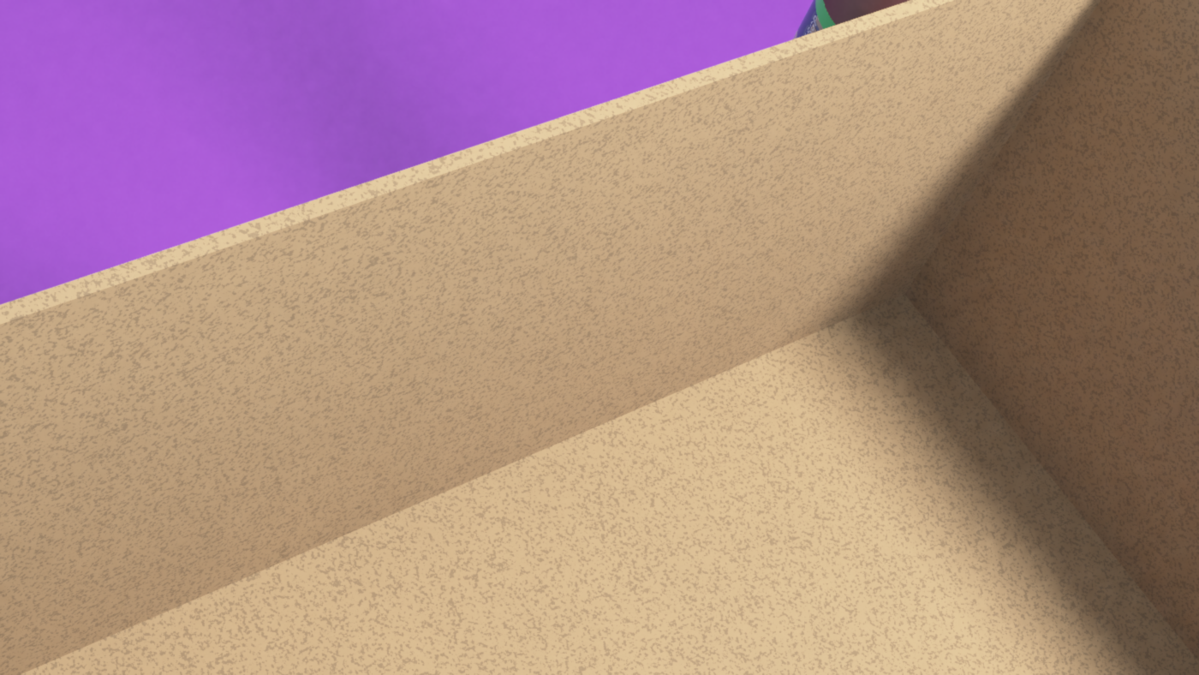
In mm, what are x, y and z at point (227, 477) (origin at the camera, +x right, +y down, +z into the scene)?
(-119, 45, 745)

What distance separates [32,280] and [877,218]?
3.533 ft

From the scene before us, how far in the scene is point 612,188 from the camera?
29.16 inches

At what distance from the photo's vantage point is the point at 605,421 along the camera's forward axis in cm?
90.8

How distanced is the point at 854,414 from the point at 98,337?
0.403m

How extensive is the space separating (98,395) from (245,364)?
0.171ft

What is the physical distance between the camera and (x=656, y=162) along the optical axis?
74.4cm

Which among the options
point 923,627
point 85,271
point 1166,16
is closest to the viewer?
point 1166,16

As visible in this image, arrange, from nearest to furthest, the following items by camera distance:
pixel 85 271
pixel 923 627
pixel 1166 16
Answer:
pixel 1166 16
pixel 923 627
pixel 85 271

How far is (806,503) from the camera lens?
3.002 ft

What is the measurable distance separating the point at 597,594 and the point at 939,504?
15.9 centimetres

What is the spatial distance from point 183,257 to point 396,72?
1.470 metres

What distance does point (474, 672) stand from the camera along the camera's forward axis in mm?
826

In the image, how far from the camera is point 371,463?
2.640ft

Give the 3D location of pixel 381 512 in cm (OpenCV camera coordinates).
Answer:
(-7.9, 6.4, 84.7)

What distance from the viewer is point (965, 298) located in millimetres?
968

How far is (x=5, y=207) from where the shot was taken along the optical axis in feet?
6.104

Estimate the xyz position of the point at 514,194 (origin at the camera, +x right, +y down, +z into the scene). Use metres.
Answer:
(-0.026, -0.043, 0.704)

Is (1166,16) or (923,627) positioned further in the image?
(923,627)

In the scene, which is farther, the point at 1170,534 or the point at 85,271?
the point at 85,271

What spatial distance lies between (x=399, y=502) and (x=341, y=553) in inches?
1.14

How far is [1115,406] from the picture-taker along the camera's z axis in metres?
0.918

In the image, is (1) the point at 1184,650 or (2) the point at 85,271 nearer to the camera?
(1) the point at 1184,650
